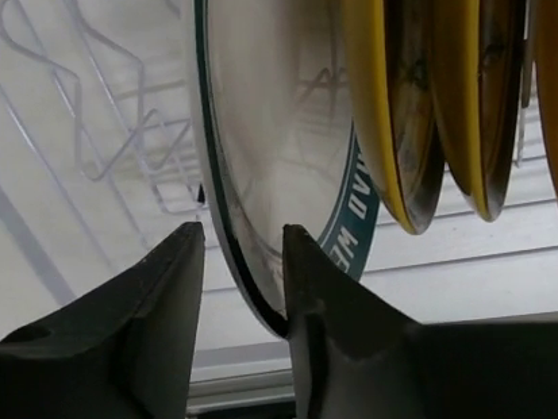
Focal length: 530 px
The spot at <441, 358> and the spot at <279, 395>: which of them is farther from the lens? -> the spot at <279, 395>
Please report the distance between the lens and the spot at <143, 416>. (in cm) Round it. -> 8cm
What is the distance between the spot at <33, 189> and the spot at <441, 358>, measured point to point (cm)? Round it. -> 35cm
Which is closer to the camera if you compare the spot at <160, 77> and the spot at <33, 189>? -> the spot at <160, 77>
